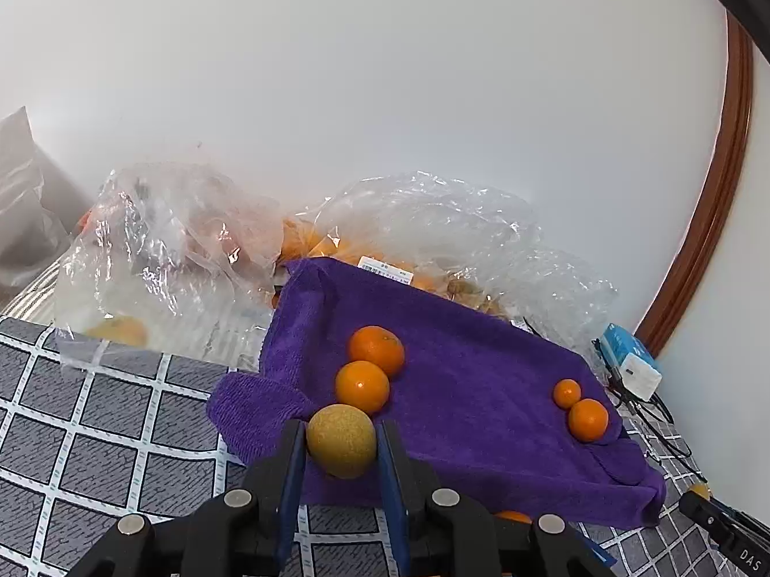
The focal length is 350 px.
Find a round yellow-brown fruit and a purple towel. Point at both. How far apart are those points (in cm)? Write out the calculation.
Round yellow-brown fruit: at (342, 440), depth ≈ 10.7 cm
Purple towel: at (460, 401), depth ≈ 26.6 cm
Difference across the image ≈ 9.6 cm
Depth difference = 26.6 - 10.7 = 15.9 cm
Distance = √(difference across the image² + depth difference²) = √(9.6² + 15.9²) = 18.6 cm
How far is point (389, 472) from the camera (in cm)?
9.1
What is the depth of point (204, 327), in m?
0.243
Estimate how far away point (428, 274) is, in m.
0.381
